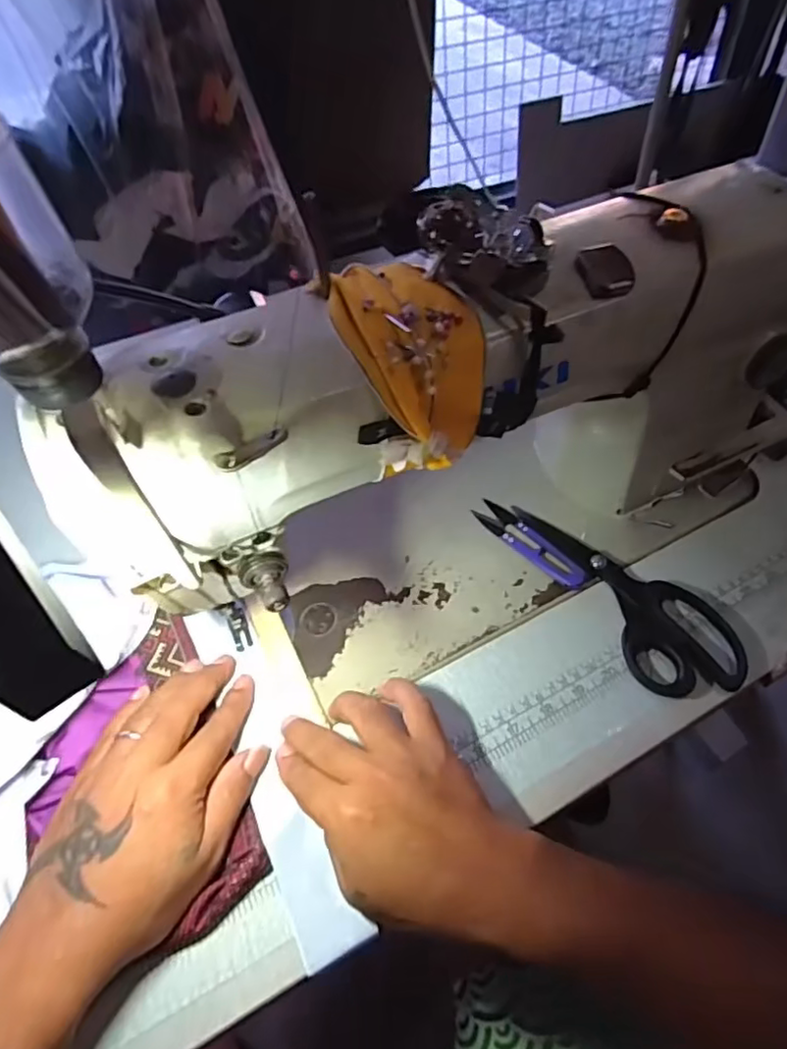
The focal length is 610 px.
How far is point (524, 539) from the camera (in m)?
0.459
